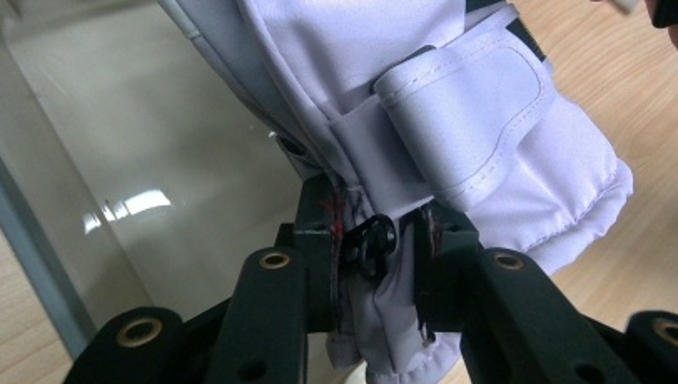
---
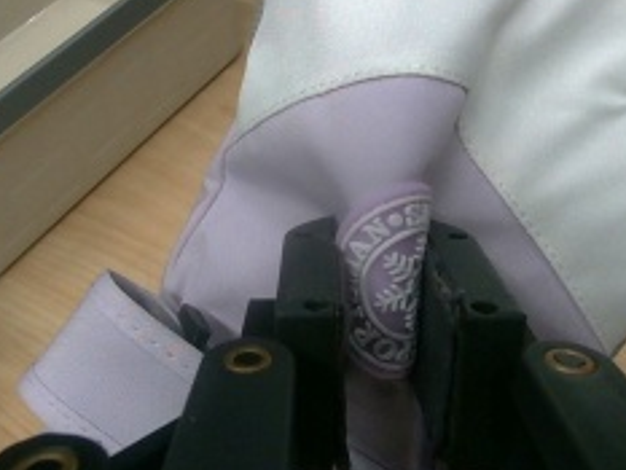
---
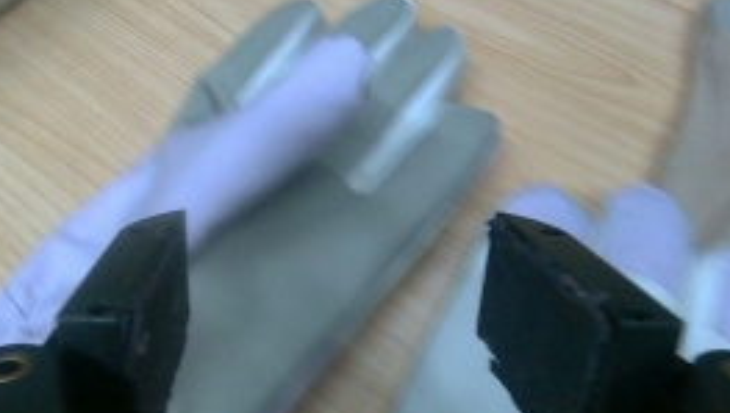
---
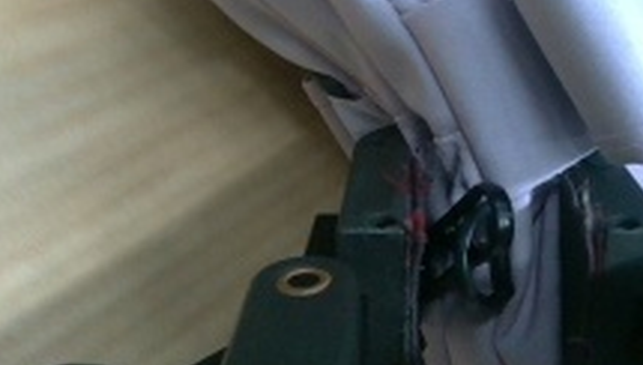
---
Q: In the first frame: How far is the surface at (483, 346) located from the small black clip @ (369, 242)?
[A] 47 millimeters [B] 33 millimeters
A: B
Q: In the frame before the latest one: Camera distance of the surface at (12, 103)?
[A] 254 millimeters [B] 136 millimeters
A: A
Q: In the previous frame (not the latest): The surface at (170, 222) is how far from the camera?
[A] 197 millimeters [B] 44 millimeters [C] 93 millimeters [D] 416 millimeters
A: C
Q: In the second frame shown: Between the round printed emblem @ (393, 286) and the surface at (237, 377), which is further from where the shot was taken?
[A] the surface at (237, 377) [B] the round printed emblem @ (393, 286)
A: B
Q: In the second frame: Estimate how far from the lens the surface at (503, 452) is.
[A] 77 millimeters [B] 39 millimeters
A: A
